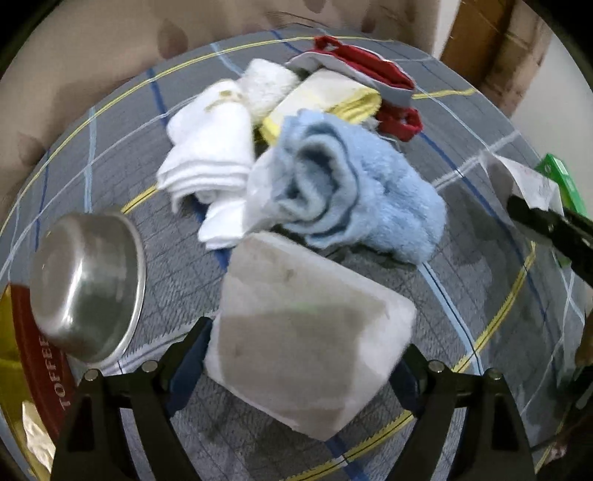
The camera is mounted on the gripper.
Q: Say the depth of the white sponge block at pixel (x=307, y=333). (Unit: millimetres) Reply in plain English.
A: From where the picture was taken, the white sponge block at pixel (x=307, y=333) is about 76 mm away.
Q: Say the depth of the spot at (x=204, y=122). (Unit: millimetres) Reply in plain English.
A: From where the picture was taken, the spot at (x=204, y=122) is about 110 mm away.
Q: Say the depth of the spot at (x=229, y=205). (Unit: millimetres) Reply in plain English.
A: From where the picture was taken, the spot at (x=229, y=205) is about 121 mm away.
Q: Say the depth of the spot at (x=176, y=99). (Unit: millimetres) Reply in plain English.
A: From where the picture was taken, the spot at (x=176, y=99) is about 187 mm away.
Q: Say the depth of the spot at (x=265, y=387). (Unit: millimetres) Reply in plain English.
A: From where the picture was taken, the spot at (x=265, y=387) is about 80 mm away.
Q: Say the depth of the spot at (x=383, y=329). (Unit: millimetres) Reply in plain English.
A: From where the picture was taken, the spot at (x=383, y=329) is about 69 mm away.
